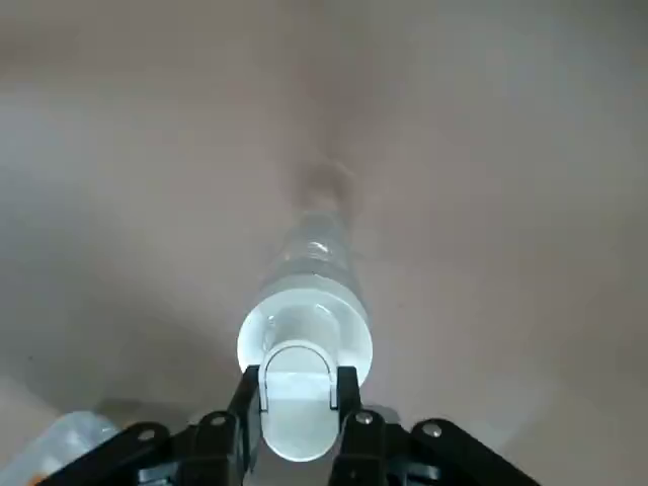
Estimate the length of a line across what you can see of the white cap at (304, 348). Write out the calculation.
True size ≈ 6.9 cm
Edges: (263, 434), (337, 283)
Size in pixels = √((337 − 263)² + (434 − 283)²) = 168 px
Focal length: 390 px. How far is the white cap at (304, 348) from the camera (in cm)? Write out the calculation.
Distance from the camera = focal length × true size / size in pixels = 390 × 6.9 / 168 = 16.0 cm
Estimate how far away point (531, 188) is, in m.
0.414
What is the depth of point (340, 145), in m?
0.406
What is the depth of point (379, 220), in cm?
42.6
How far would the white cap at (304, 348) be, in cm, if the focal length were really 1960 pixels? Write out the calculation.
Distance from the camera = focal length × true size / size in pixels = 1960 × 6.9 / 168 = 80.5 cm
